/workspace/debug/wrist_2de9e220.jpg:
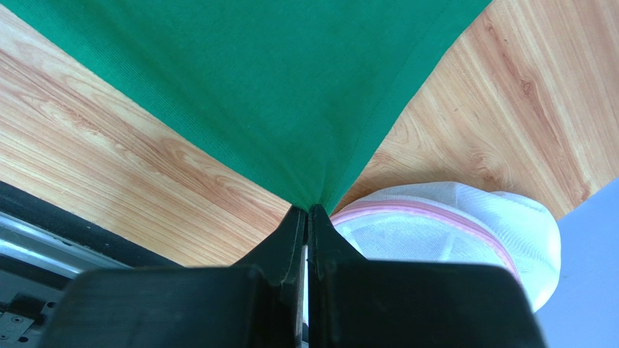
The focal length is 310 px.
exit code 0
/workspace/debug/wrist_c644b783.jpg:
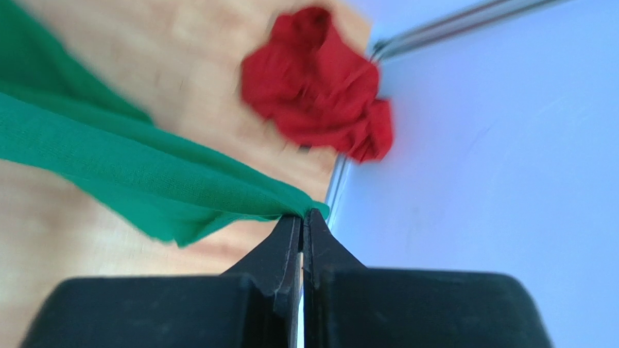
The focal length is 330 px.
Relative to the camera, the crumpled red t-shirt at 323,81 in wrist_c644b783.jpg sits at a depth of 0.470 m.
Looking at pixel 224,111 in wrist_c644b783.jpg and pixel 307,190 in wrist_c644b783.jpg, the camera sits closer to pixel 224,111 in wrist_c644b783.jpg.
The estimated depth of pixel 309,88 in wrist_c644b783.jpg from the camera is 0.467 m.
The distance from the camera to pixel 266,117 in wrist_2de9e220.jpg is 0.184 m.
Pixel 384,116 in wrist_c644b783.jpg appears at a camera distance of 0.557 m.
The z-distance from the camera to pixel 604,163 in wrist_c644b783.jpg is 0.341 m.
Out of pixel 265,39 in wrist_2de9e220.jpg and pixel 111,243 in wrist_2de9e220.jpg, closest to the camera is pixel 265,39 in wrist_2de9e220.jpg.
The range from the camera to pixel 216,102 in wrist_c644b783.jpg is 0.451 m.
